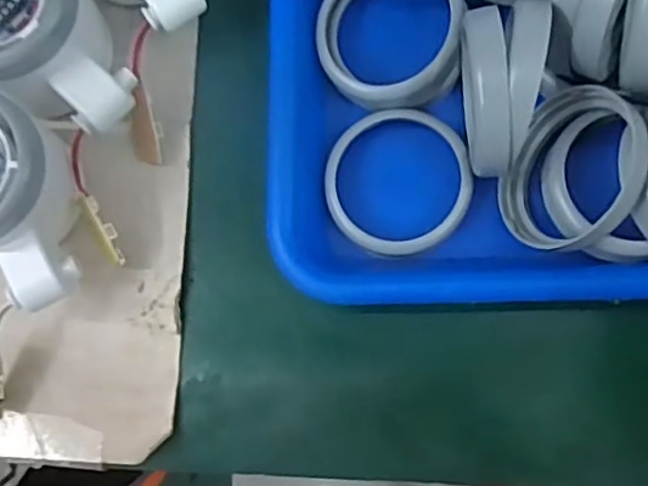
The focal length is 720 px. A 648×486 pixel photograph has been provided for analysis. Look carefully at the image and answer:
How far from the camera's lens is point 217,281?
0.297m

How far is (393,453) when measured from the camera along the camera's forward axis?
0.278 metres

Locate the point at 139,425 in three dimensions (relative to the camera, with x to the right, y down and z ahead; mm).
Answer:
(-74, 74, 282)

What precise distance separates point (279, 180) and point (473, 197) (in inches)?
3.04

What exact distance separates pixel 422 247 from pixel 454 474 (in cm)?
9.0

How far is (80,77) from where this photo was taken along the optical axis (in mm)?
282

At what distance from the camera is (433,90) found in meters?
0.291

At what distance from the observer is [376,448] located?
279mm

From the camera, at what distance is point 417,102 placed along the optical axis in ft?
0.960

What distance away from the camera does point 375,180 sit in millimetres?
289

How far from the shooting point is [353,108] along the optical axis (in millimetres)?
303

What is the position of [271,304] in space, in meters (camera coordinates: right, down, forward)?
(-0.021, 0.026, 0.295)

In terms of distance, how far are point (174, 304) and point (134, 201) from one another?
1.89 inches

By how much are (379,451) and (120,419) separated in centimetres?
10.5

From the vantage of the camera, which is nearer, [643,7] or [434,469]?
[643,7]

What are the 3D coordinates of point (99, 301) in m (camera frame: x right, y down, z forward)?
(-0.094, 0.025, 0.299)

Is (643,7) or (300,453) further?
(300,453)

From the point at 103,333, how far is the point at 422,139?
0.152 metres

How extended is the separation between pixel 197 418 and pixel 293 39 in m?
0.154

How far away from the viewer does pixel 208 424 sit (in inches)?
11.15
